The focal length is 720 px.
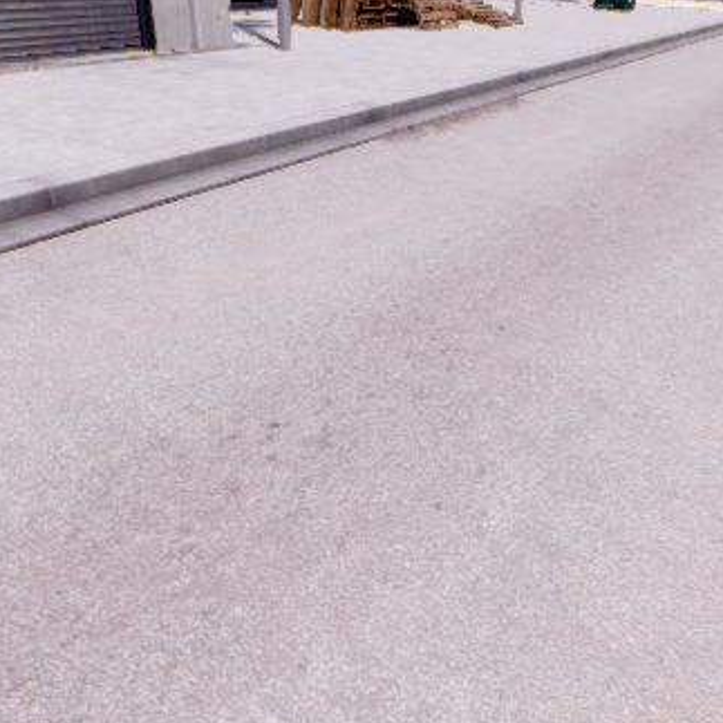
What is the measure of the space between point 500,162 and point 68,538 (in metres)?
7.19

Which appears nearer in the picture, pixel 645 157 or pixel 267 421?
pixel 267 421

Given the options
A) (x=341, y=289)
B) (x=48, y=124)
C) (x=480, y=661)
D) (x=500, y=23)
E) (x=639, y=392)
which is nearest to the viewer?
(x=480, y=661)

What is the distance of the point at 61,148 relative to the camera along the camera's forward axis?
768 cm

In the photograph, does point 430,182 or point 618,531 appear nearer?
point 618,531

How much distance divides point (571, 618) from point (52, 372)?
317 cm

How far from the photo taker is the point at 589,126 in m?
10.9

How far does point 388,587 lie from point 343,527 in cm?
40

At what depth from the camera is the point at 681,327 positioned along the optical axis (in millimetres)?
4891

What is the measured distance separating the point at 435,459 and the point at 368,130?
7.16 meters

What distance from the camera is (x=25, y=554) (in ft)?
9.70

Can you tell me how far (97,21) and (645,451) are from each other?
45.1 ft

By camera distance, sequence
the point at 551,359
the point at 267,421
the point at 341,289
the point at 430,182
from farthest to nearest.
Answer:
1. the point at 430,182
2. the point at 341,289
3. the point at 551,359
4. the point at 267,421

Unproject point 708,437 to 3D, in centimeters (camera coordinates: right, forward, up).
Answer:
(187, 372, -42)

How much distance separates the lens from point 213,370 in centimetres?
429

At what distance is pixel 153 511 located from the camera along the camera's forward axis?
10.5 feet

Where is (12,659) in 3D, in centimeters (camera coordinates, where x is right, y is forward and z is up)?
(-121, 250, -105)

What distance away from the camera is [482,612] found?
8.74 feet

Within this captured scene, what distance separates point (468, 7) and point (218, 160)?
16481 millimetres

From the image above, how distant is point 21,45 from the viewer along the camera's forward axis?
42.5ft

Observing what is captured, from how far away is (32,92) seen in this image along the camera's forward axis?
1026 centimetres

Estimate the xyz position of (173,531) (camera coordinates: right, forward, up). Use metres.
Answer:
(-0.80, 3.07, -0.74)
